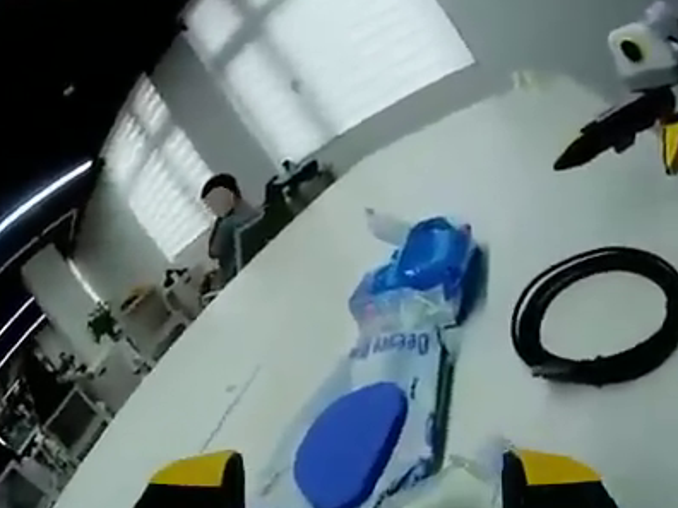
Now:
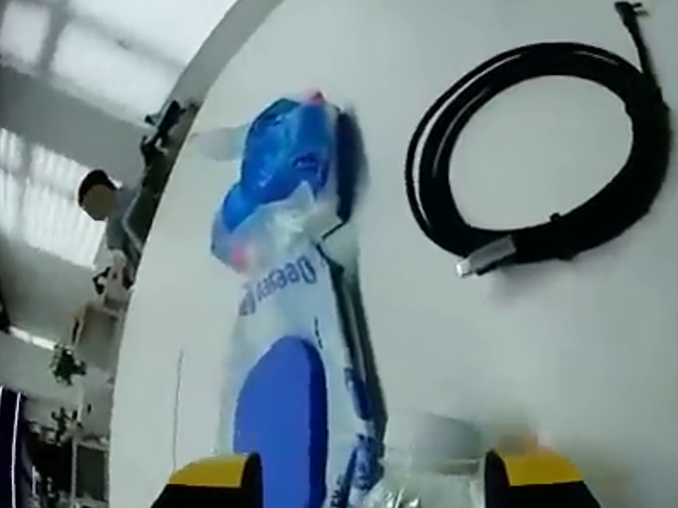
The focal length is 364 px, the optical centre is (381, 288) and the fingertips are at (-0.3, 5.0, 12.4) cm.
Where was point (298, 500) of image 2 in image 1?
[346, 492]
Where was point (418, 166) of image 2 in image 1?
[525, 305]
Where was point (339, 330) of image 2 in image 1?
[434, 390]
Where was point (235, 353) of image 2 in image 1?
[330, 382]
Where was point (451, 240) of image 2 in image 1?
[529, 355]
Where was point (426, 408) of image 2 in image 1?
[476, 448]
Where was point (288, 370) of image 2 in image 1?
[379, 406]
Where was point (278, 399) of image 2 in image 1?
[358, 423]
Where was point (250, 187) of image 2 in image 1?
[401, 271]
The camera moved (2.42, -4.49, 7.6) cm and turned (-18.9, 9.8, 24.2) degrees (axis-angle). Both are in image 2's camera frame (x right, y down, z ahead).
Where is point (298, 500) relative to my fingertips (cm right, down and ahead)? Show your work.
In image 1: (346, 492)
Lens distortion: significant, but it mostly cancels in the depth
Without the rotation = (346, 492) rotated by (18.9, -9.8, -24.2) degrees = (346, 368)
Shift in y = 368 - 500 = -132 px
Pixels from centre = 368 - 288 = 80 px
Depth = (focal length × move down - pixels from centre × move ahead) / shift = (364 × (-4.49) - 80 × 7.6) / (-132) = (-1634.36 - 608) / (-132) = -2242.36 / (-132) = 17.0 cm
Right of the camera ≈ -4.5 cm
Down from the camera ≈ 11.6 cm
Offset = (right, down, depth) - fingertips = (-4.5, 11.6, 17.0) - (-0.3, 5.0, 12.4) = (-4.2, 6.6, 4.6) cm
Is that point where the fingertips would close? no
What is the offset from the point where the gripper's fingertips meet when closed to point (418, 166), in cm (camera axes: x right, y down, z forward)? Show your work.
In image 1: (525, 305)
Lens distortion: too large to triangulate
Depth ≈ 18.7 cm
Right of the camera ≈ 2.0 cm
Down from the camera ≈ -6.5 cm
Offset = (right, down, depth) - fingertips = (2.0, -6.5, 18.7) - (-0.3, 5.0, 12.4) = (2.3, -11.5, 6.3) cm
Is that point where the fingertips would close? no
